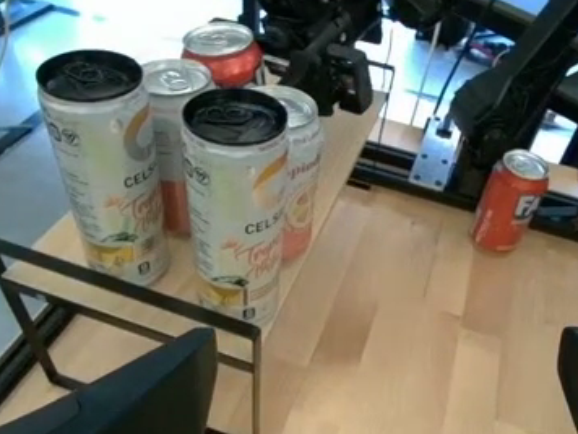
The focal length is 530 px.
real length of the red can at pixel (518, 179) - 12.5 centimetres
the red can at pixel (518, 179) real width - 6.4 centimetres
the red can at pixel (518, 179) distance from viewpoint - 59.1 centimetres
